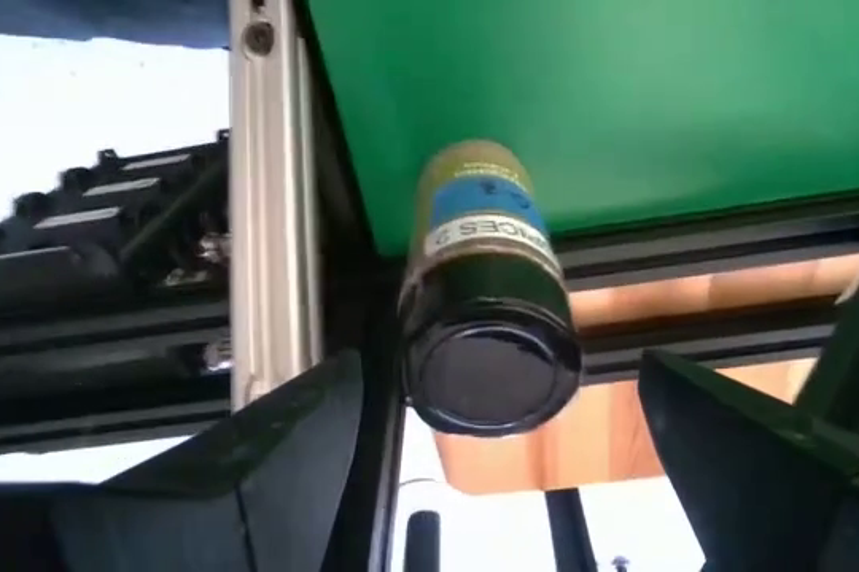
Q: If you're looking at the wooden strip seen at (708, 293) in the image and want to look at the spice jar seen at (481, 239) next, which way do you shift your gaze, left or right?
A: Left
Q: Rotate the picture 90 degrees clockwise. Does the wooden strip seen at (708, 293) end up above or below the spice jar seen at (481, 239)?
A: Below
